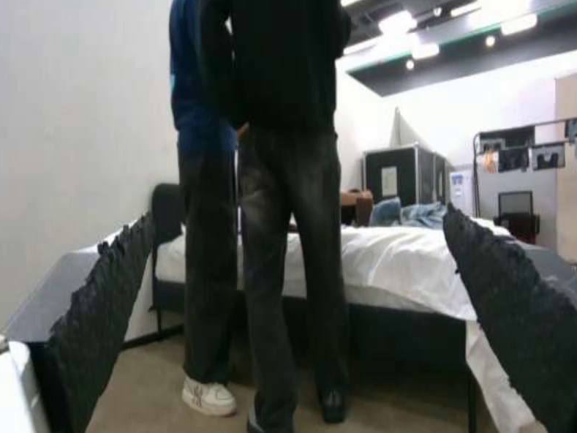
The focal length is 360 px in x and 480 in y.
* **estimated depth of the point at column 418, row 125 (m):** 6.37
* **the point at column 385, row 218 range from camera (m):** 1.87
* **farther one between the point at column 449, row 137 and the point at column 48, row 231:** point at column 449, row 137
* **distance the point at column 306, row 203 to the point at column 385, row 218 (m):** 0.76
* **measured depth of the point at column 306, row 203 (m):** 1.26
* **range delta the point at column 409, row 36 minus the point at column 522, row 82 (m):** 1.78
